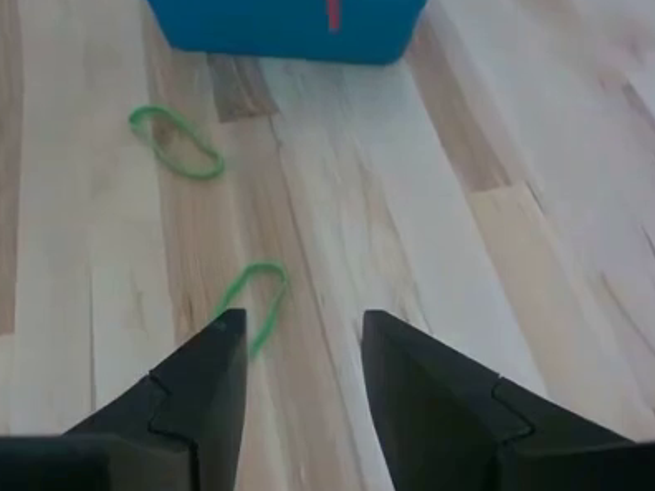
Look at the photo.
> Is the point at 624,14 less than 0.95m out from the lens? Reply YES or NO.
YES.
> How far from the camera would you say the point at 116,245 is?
0.298m.
